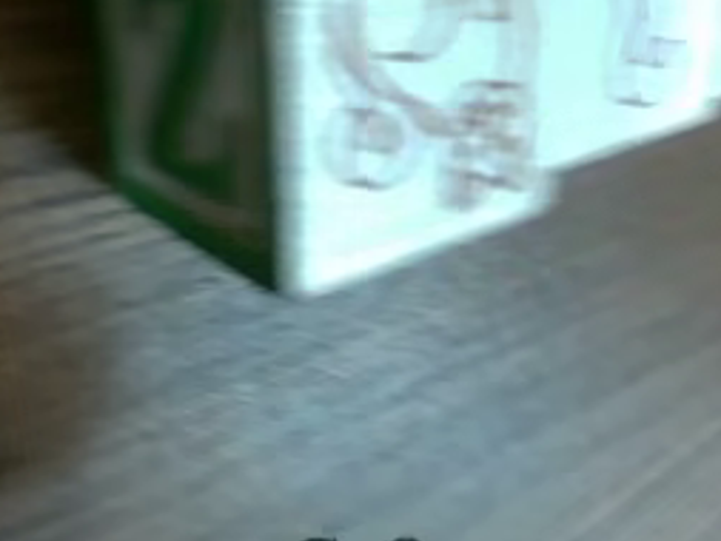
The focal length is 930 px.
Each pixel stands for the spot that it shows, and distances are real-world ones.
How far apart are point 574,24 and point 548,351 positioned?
82 millimetres

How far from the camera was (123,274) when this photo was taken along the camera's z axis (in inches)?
3.79

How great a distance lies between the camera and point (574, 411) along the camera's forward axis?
0.165 meters

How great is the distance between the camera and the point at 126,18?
0.078 m

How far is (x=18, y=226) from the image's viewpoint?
8.7 cm

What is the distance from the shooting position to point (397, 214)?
7.4 centimetres

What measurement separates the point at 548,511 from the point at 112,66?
124 millimetres

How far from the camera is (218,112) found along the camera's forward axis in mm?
71

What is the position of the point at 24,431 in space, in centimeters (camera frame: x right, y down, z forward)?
(-3.4, 1.6, 9.5)

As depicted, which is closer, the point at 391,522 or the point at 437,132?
the point at 437,132

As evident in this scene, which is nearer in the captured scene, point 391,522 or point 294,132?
point 294,132

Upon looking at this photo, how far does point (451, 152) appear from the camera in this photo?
0.075 metres

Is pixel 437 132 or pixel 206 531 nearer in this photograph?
pixel 437 132

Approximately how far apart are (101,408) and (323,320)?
0.030 metres

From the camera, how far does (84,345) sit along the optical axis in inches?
3.78

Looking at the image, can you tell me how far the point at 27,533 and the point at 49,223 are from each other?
3.5 cm

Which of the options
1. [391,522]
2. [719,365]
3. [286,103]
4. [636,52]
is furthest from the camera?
[719,365]

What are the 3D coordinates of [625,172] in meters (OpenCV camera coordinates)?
(0.043, -0.016, 0.151)

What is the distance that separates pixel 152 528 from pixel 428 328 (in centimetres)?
4.6

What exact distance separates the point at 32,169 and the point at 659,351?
13.1 cm

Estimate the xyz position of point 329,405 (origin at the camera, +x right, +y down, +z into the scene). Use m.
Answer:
(-0.004, 0.018, 0.123)

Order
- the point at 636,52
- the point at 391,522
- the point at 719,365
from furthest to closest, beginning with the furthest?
the point at 719,365 → the point at 391,522 → the point at 636,52

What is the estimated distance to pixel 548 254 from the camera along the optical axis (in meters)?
0.144
